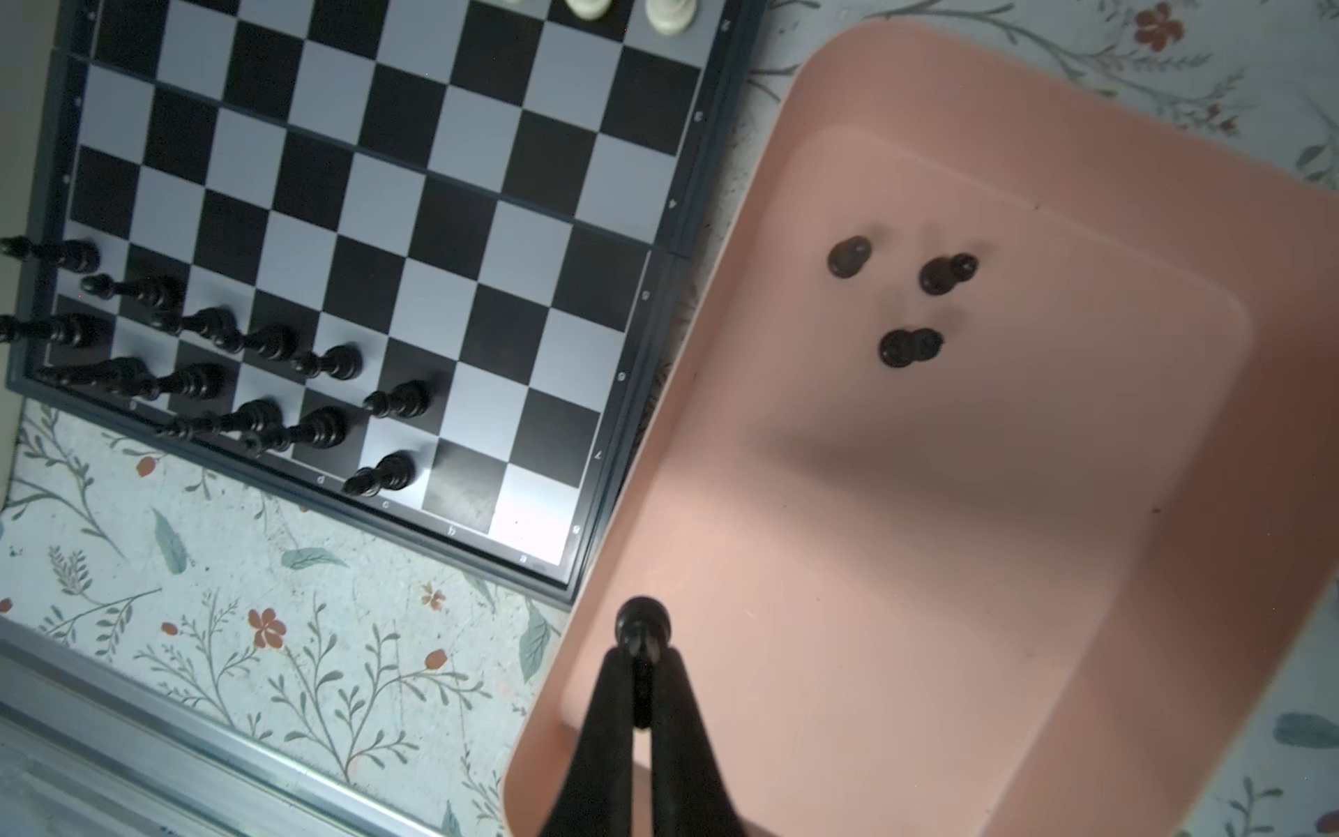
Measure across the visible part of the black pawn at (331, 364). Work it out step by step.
Actual span ≈ 2.1 cm
Edge pixels: (296, 371), (360, 359)
Span in pixels = sqrt((360 - 296)^2 + (371 - 359)^2) = 65 px
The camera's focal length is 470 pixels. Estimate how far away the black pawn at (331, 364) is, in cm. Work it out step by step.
Depth = focal length * actual span / span in pixels = 470 * 2.1 / 65 = 15.2 cm
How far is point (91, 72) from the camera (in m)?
0.174
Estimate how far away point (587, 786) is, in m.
0.061
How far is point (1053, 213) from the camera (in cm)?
16.1
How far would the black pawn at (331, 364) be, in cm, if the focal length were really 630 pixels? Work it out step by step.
Depth = focal length * actual span / span in pixels = 630 * 2.1 / 65 = 20.4 cm
